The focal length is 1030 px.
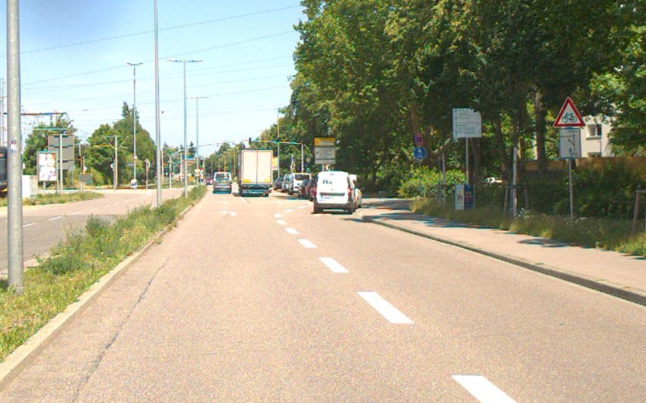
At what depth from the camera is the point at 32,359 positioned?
819 centimetres

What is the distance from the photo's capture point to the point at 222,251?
21317 mm

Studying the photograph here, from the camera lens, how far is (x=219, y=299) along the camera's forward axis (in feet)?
43.2

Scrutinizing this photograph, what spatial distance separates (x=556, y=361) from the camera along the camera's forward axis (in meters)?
9.17

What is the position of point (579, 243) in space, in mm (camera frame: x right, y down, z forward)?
(5715, 876, 23645)

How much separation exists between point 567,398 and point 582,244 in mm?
16257

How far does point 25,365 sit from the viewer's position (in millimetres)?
7929

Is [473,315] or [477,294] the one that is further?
[477,294]

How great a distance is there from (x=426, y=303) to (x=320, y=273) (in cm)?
394

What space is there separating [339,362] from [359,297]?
4.73 m

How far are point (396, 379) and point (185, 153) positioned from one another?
59.7m

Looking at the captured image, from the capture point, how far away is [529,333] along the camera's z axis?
35.4 ft

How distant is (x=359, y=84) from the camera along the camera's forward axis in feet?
249

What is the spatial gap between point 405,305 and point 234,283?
126 inches

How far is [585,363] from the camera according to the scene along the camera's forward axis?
9101 mm

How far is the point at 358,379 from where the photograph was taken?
8.19 m

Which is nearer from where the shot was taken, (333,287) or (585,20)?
(333,287)

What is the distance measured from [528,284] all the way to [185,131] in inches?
2069

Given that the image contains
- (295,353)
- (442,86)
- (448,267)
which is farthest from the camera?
(442,86)

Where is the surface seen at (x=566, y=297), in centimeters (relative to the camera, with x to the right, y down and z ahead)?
(326, 123, 1421)

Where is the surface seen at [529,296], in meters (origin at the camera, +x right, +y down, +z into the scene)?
(2.81, 1.23, 14.42)

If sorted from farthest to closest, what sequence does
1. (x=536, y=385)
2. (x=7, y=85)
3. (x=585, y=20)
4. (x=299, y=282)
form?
1. (x=585, y=20)
2. (x=299, y=282)
3. (x=7, y=85)
4. (x=536, y=385)

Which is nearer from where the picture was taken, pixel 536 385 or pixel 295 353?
pixel 536 385
